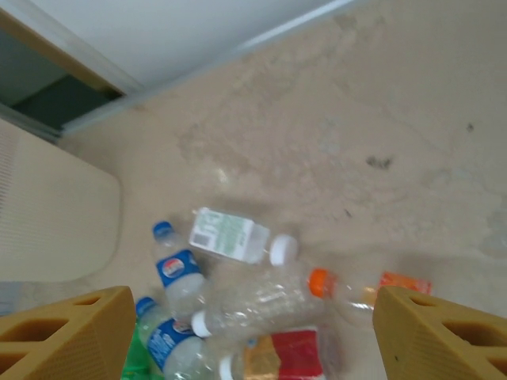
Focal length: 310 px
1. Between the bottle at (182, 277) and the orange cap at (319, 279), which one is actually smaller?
The orange cap.
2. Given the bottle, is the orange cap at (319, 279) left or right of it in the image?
Right.
